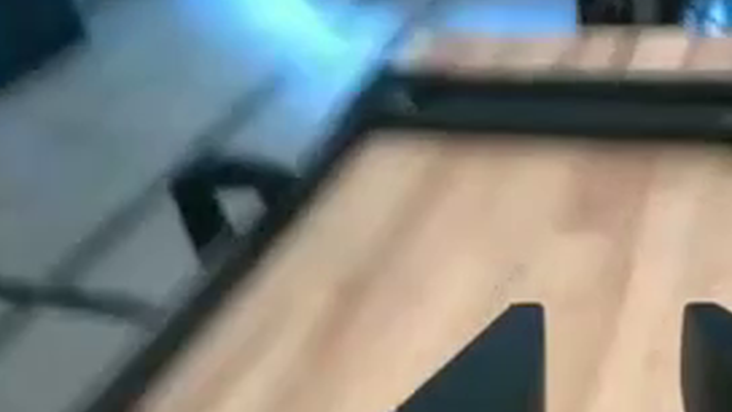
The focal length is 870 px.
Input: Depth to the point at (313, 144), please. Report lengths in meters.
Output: 0.69 m
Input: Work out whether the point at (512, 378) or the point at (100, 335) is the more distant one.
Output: the point at (100, 335)
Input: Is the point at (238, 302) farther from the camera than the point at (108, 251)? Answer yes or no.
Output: no
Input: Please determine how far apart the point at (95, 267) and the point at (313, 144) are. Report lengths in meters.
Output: 1.81 m
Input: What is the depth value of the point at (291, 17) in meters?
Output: 3.55 m
